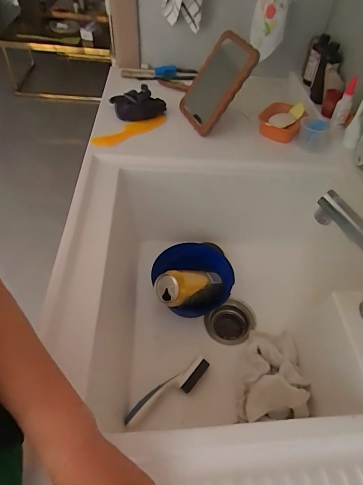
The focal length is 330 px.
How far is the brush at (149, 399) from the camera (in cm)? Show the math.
Edge pixels: (124, 424), (209, 363)
Physical size across the line of sight ≈ 18.6 cm
Size in pixels = √((209 - 124)² + (424 - 363)²) = 105 px
Depth = focal length × physical size / size in pixels = 330 × 18.6 / 105 = 58.5 cm
